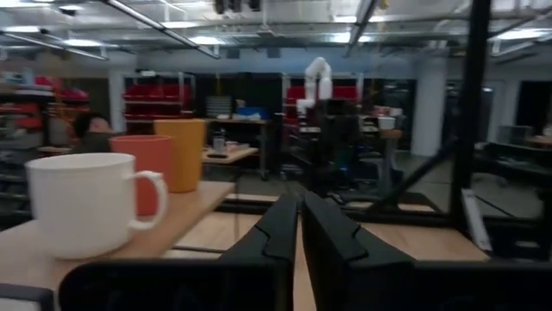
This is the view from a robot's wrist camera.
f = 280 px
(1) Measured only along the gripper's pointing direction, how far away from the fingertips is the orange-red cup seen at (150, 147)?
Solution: ~250 mm
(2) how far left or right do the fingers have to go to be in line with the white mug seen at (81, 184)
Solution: 181 mm to the left
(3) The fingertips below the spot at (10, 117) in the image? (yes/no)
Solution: yes
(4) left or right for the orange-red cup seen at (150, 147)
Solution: left
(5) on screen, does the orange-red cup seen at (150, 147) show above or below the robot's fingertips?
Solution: above
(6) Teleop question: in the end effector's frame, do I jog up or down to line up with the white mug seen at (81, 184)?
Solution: down
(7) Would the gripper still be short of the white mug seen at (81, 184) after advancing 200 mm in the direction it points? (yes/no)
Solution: no
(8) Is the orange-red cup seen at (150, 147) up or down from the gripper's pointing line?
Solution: down
